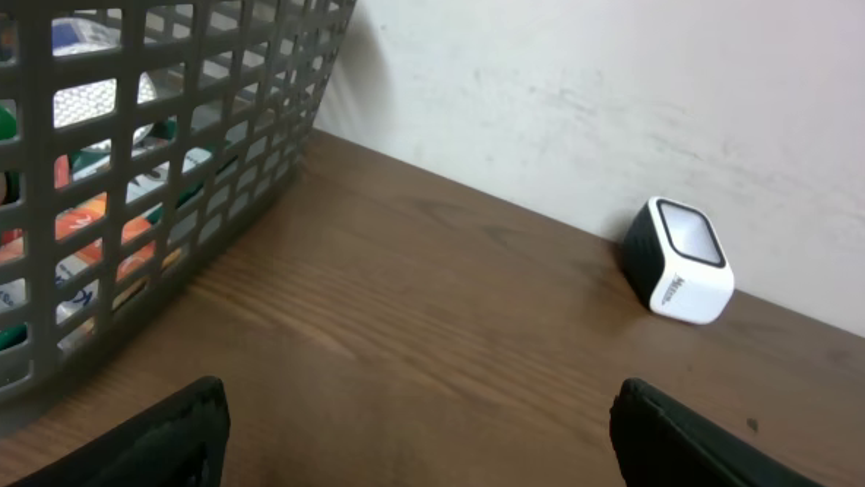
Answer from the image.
the grey basket near (233, 37) less than 40 cm from the end effector fingertips
Answer yes or no.
Answer: Yes
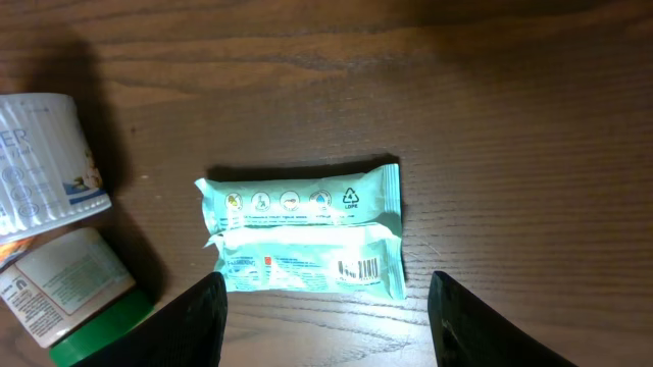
the light-blue packet near (307, 232) less than 20 cm from the end effector fingertips
Answer yes or no.
Answer: Yes
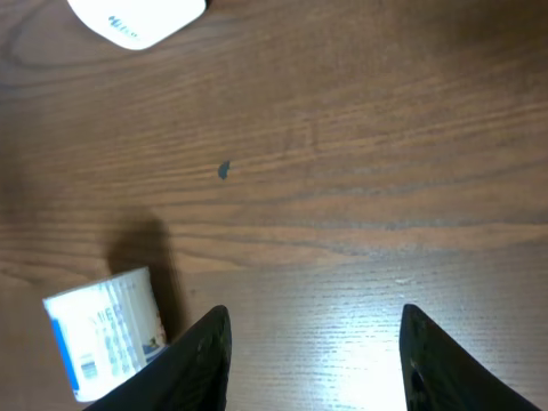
the white bottle near (135, 22) less than 10 cm from the end effector fingertips
Answer yes or no.
Answer: No
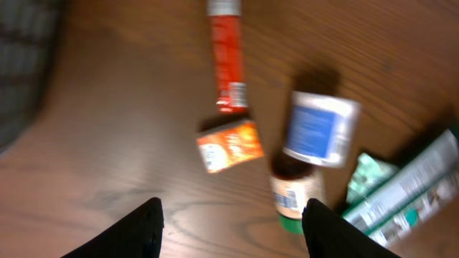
the white barcode label near (238, 89) less than 51 cm from the end effector fingertips
Answer yes or no.
Answer: Yes
